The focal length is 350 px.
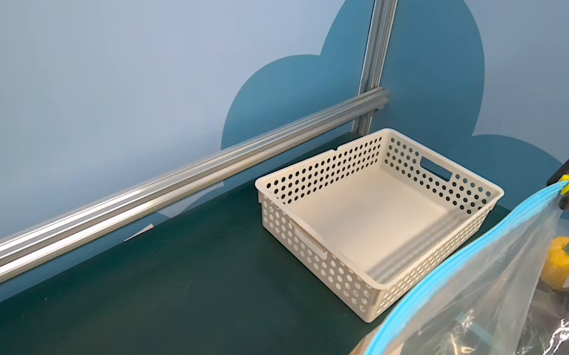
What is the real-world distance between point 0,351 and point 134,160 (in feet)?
0.819

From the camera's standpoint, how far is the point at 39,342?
1.272 feet

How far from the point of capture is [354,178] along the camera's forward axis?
25.91 inches

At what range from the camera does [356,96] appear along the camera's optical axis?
750 millimetres

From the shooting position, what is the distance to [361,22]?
2.322 feet

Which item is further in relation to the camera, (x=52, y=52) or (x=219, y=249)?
(x=219, y=249)

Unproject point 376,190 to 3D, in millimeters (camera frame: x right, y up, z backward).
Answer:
(171, -27, -633)

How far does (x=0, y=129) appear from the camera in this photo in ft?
1.279

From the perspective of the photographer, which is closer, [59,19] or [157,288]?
[59,19]

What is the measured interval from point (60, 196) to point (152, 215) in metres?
0.122

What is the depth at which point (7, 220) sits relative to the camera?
1.387 ft

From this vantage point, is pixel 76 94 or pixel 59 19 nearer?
pixel 59 19

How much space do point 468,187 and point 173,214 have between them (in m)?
0.489

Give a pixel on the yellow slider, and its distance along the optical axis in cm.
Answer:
[567, 183], 19.2 cm

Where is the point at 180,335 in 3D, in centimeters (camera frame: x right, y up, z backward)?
(-11.9, -17.3, -39.9)

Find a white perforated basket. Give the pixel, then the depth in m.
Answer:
(306, 230), 0.438 m

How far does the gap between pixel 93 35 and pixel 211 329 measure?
33.3 centimetres

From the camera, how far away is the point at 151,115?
50.0cm

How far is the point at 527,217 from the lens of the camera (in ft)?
0.530
